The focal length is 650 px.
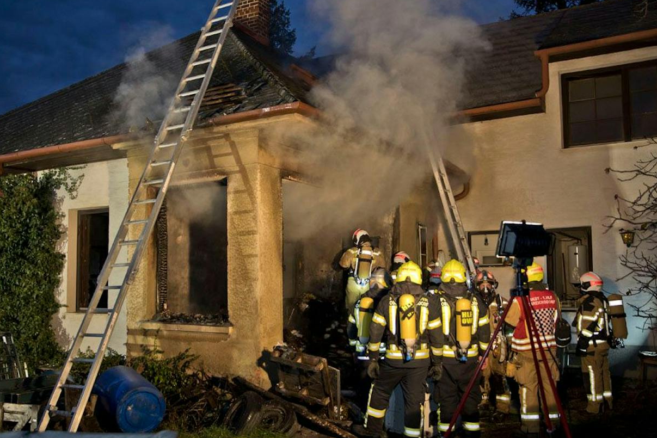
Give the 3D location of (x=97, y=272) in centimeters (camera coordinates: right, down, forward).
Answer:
(-373, 87, 1042)

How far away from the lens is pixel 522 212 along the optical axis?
36.1ft

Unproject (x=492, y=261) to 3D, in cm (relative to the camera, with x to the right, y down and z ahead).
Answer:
(286, 75, 1138)

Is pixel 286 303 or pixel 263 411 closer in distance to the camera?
pixel 263 411

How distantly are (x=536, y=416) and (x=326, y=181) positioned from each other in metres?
4.52

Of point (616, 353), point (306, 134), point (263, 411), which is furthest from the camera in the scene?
point (616, 353)

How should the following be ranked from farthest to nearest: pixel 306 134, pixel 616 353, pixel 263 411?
pixel 616 353
pixel 306 134
pixel 263 411

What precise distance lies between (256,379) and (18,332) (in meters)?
3.91

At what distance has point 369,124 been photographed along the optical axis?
8854 mm

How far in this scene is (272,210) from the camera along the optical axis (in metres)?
8.00

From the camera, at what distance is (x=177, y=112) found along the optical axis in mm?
7431

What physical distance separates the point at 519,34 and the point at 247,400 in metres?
9.94

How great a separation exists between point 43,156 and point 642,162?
8572 mm

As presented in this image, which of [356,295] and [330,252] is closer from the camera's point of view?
[356,295]

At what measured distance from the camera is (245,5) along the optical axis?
1208 cm

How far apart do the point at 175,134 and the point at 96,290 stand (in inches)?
98.7

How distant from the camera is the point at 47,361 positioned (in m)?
9.04

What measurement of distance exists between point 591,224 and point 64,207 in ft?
26.8

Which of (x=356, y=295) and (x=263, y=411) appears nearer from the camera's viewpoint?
(x=263, y=411)

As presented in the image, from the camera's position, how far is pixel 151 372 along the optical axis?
7.53m

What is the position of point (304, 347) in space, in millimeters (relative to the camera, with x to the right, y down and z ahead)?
(-363, 1942, 9829)

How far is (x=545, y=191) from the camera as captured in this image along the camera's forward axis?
10.8 metres

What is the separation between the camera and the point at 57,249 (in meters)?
9.56
